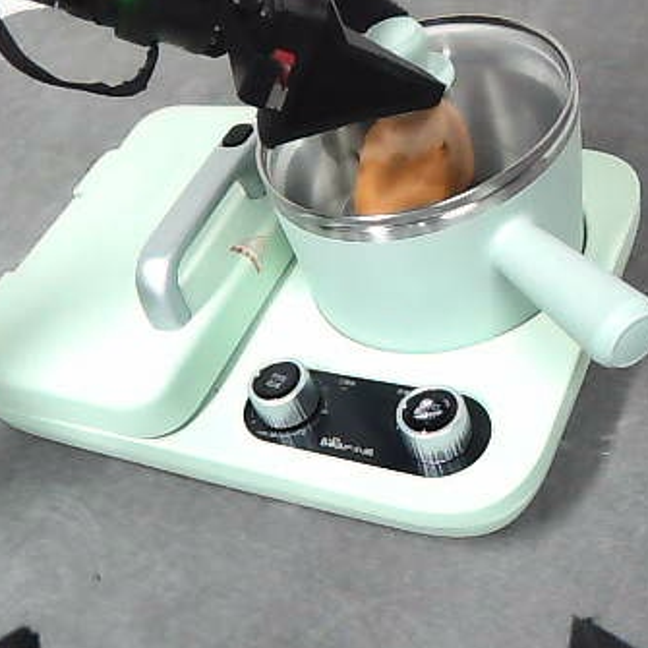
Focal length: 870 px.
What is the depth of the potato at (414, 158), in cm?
44.9
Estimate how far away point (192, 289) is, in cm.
47.5
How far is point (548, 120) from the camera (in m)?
0.425
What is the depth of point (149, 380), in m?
0.463
